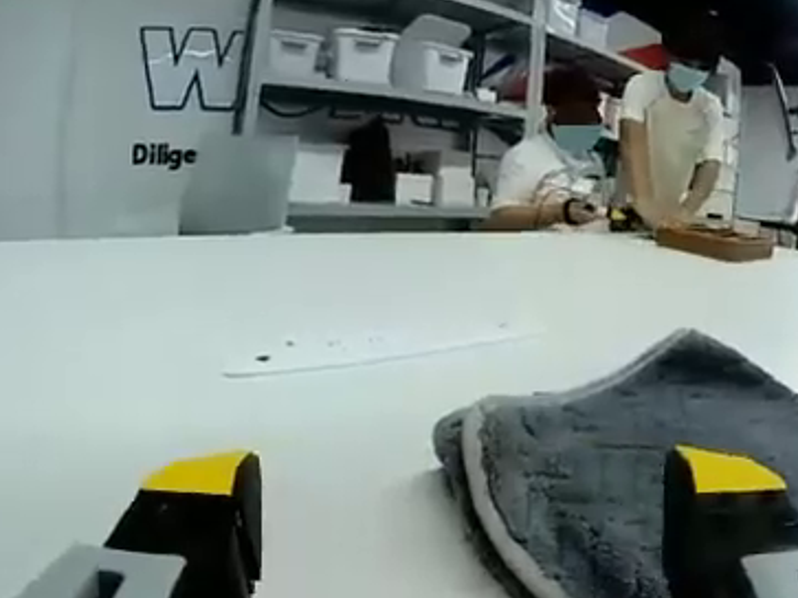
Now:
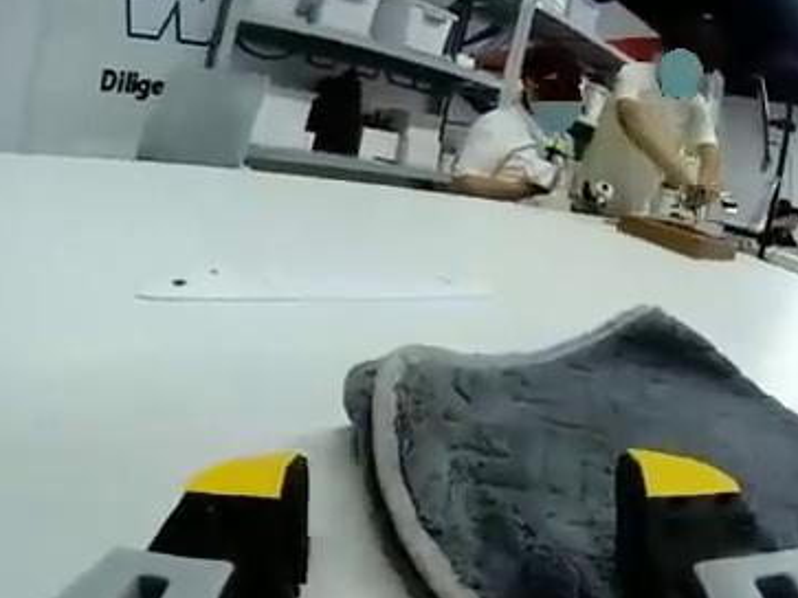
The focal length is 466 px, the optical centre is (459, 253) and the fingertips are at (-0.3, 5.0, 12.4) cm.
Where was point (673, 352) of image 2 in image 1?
[709, 369]
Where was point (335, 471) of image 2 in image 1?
[433, 505]
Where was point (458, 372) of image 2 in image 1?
[524, 412]
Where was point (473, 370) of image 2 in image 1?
[537, 409]
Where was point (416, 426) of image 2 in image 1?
[498, 462]
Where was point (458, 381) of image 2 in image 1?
[526, 420]
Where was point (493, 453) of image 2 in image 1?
[560, 477]
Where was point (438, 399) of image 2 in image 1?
[512, 437]
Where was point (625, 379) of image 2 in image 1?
[667, 399]
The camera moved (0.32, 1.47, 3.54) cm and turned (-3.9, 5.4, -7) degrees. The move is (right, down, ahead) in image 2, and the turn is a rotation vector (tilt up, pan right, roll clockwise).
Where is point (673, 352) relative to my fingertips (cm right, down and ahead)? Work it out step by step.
In image 1: (709, 369)
Lens distortion: too large to triangulate
Estimated depth ≈ 26.1 cm
Right of the camera ≈ 13.2 cm
Down from the camera ≈ 6.2 cm
Offset = (right, down, depth) - fingertips = (13.2, 6.2, 26.1) - (-0.3, 5.0, 12.4) = (13.5, 1.2, 13.7) cm
Would closing now pinch that exact spot? no
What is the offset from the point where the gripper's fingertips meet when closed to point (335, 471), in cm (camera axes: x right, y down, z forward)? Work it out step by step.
In image 1: (433, 505)
Lens distortion: too large to triangulate
Estimated depth ≈ 15.4 cm
Right of the camera ≈ -4.6 cm
Down from the camera ≈ 8.1 cm
Offset = (right, down, depth) - fingertips = (-4.6, 8.1, 15.4) - (-0.3, 5.0, 12.4) = (-4.3, 3.1, 3.0) cm
Would closing now pinch that exact spot? no
